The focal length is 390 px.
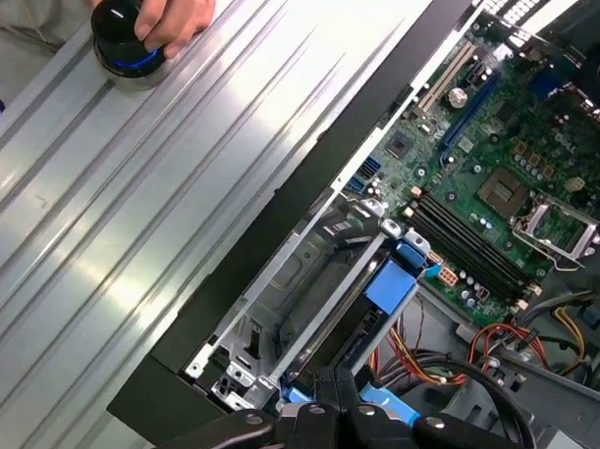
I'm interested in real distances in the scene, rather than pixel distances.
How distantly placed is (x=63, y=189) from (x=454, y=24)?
35.4 cm

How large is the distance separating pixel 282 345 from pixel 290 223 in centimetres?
13.7

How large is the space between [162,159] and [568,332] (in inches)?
17.52

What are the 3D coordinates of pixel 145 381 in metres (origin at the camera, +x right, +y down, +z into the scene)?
(-0.079, 0.081, 0.196)

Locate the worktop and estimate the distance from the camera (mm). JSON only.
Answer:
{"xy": [134, 189], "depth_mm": 373}

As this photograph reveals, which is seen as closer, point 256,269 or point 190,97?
point 256,269

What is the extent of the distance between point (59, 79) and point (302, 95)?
0.774 feet

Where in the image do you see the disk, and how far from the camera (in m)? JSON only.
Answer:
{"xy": [383, 288], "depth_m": 0.227}

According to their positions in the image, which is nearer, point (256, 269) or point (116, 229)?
point (256, 269)

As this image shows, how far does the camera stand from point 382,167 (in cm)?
37.8

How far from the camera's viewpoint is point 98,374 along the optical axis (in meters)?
0.359

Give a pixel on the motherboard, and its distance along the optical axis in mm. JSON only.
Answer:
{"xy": [486, 189], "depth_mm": 382}

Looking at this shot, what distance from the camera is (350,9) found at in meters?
0.403

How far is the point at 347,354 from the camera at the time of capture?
0.748 feet

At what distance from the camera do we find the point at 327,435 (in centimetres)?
9.4

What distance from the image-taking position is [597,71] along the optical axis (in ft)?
1.075

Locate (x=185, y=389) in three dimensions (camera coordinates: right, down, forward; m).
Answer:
(-0.059, 0.086, 0.198)

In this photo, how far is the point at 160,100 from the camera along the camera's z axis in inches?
14.99

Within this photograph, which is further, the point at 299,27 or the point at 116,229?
the point at 299,27

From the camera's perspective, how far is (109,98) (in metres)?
0.376
